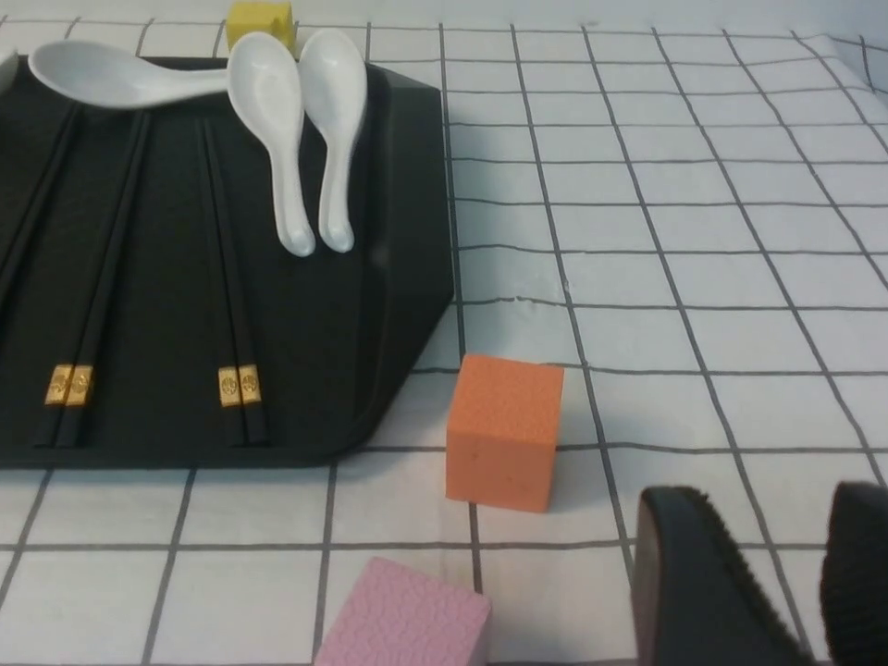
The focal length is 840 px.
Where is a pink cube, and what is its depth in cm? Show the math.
Position in the image: (402, 614)
Edge pixels: (339, 611), (491, 611)
Apparent span = 491 − 339 = 152 px
Physical span ≈ 4.1 cm
Depth = focal length × physical span / apparent span = 840 × 4.1 / 152 = 22.7 cm
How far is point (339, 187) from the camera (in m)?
0.415
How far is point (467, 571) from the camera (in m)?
0.282
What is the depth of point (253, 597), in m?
0.277
